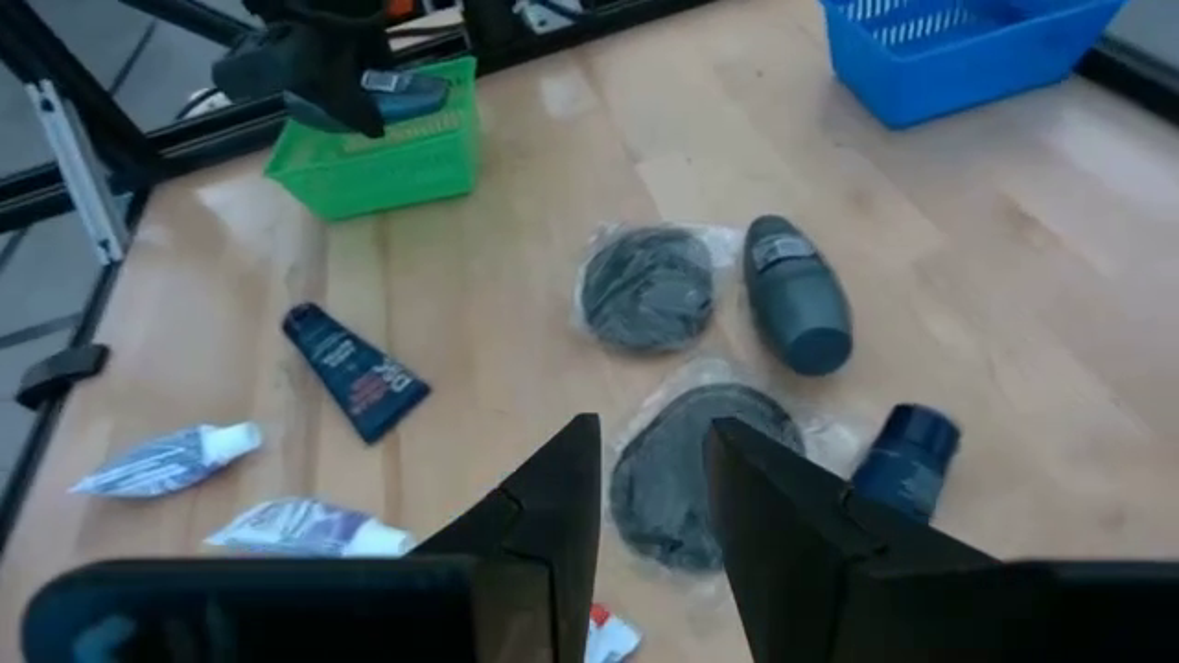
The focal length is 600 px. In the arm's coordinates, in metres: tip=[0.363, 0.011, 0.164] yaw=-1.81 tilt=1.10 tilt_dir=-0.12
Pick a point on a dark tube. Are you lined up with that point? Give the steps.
Dark tube: at (354, 374)
Spot straight below the gripper: below the picture
Gap right in the picture ≈ -0.185 m
Gap up in the picture ≈ 0.154 m
Picture right, in the arm's axes = (cos(yaw), sin(yaw)) = (cos(-1.81), sin(-1.81)) = (-0.237, -0.972)
Picture up, in the arm's axes = (-sin(yaw), cos(yaw)) = (0.972, -0.237)
Move = gap right · picture right + gap up · picture up = -0.185 · (-0.237, -0.972) + 0.154 · (0.972, -0.237) = (0.194, 0.143) m
Target = tip + move = (0.363, 0.011) + (0.194, 0.143) = (0.557, 0.154) m
Distance to move = √(0.194² + 0.143²) = 0.241 m
Lined up (within 0.02 m)? 0.241 ≥ 0.02, so no
